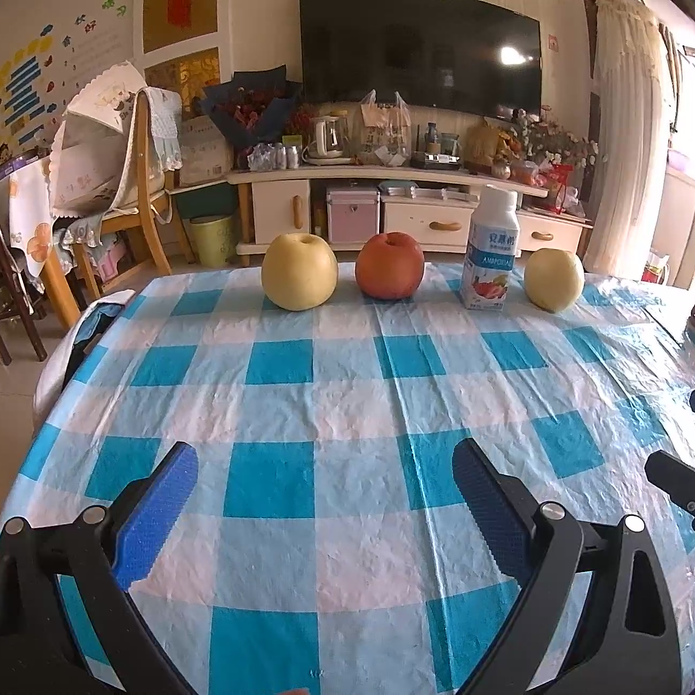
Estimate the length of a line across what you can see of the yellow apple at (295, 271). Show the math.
Physical span: about 7.6 cm
Endpoints: (261, 271), (337, 271)
Apparent span = 337 - 261 = 76 px
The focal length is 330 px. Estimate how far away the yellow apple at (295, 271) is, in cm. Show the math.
Depth = focal length * physical span / apparent span = 330 * 7.6 / 76 = 33.0 cm
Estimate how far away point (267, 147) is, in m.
1.123
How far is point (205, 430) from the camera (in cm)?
22.1
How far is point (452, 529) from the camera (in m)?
0.161
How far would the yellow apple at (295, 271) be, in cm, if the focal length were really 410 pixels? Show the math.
Depth = focal length * physical span / apparent span = 410 * 7.6 / 76 = 41.0 cm
